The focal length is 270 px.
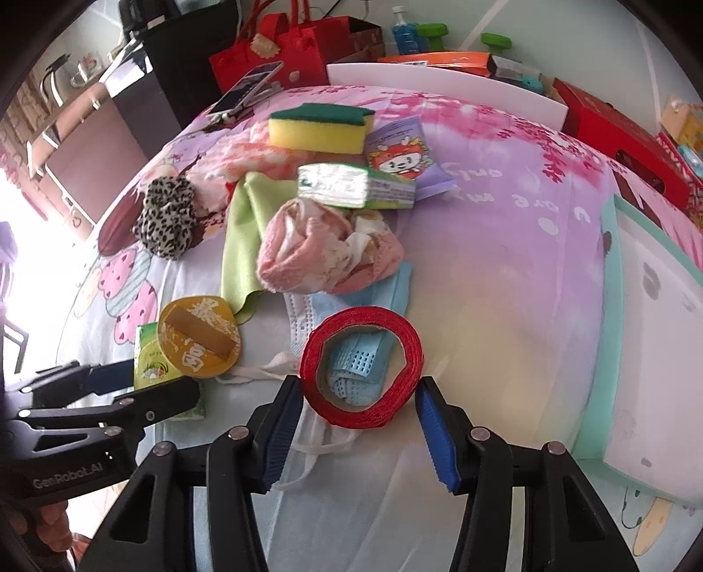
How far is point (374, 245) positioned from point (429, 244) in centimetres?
6.1

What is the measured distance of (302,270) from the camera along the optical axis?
0.094 m

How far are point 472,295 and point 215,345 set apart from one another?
15.0cm

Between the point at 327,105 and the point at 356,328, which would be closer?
the point at 356,328

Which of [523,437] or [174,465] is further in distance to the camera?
[523,437]

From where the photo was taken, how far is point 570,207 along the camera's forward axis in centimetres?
17.4

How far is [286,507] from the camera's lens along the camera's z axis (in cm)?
10.8

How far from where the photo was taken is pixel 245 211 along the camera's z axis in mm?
153

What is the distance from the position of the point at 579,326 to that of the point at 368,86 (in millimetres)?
427

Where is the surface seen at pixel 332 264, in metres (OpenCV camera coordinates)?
(-0.009, -0.018, 0.103)

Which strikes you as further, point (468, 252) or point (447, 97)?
point (447, 97)

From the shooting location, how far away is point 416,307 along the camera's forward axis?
148 millimetres

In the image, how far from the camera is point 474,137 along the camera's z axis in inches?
8.84

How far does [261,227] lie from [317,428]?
10.8 cm

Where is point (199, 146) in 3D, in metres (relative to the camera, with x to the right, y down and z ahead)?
(-0.212, -0.222, 0.271)

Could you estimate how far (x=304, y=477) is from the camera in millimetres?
115

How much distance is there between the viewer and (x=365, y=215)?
5.32 inches

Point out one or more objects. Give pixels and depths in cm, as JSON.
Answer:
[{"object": "blue face mask", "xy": [355, 356], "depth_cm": 11.6}]
